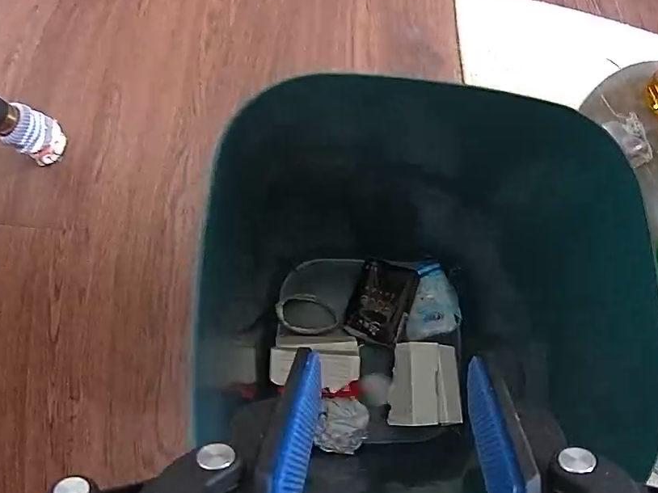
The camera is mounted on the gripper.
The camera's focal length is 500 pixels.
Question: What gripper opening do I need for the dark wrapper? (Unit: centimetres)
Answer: My estimate is 5.4 centimeters.

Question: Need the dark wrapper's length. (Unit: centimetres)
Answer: I'd put the dark wrapper at 7.7 centimeters.

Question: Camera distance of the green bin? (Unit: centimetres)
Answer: Close to 24.8 centimeters.

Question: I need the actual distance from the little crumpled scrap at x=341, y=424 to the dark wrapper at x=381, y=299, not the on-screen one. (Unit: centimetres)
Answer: Looks like 12.1 centimeters.

